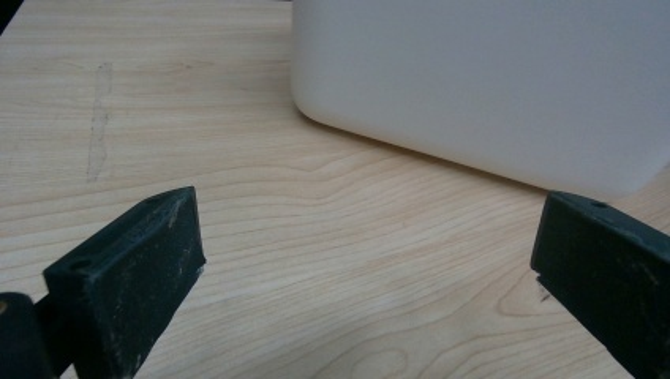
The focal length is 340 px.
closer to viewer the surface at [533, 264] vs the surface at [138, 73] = The surface at [533, 264]
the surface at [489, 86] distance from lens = 17.7 cm
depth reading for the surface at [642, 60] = 14.7 cm
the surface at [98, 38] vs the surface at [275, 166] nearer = The surface at [275, 166]
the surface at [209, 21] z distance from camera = 38.2 cm
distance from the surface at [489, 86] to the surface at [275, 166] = 12.8 cm
